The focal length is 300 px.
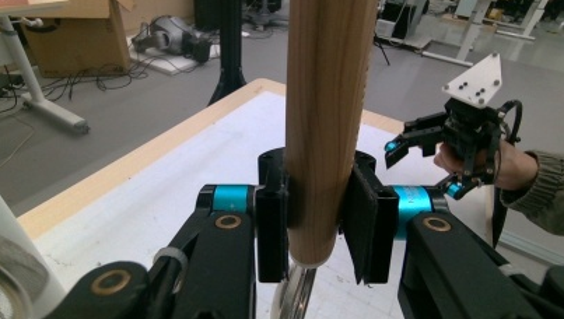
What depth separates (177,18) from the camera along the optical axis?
242.9cm

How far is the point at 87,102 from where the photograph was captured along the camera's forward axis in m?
1.79

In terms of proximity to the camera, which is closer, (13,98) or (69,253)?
(69,253)

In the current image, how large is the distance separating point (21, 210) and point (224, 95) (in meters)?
0.95

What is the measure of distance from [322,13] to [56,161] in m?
1.67

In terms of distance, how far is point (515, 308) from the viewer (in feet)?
0.16

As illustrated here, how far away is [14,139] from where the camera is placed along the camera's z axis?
1467 millimetres

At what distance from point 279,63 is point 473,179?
7.864 ft

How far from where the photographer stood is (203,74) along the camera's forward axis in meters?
2.25

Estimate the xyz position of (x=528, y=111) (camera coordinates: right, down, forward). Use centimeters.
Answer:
(189.5, -37.1, 229.5)

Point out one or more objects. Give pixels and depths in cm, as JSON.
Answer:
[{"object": "bright metal stem", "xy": [293, 300], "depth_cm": 11.8}]

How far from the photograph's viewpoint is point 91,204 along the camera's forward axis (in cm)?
41.9

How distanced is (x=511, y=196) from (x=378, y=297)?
0.24 m

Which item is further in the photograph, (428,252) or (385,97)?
(385,97)

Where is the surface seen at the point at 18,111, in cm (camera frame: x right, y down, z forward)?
(-144.7, -26.6, 166.0)

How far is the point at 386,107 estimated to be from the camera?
210.2cm

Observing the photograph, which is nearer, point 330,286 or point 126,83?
point 330,286

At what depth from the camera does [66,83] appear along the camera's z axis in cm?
195.7
